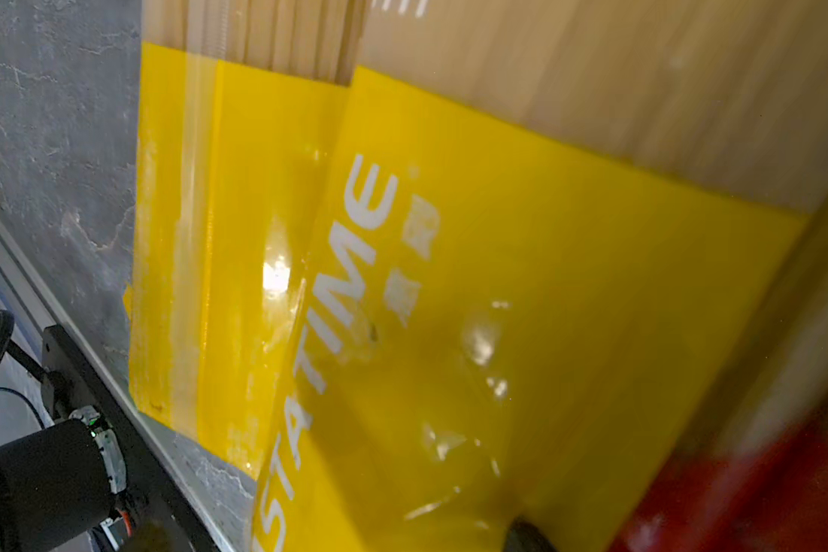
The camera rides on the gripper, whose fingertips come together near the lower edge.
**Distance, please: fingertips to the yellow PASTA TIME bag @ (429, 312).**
Distance is 4.4 cm.

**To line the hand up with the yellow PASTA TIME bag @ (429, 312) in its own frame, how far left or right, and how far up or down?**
Shift 1.5 cm to the right and 3.9 cm up.

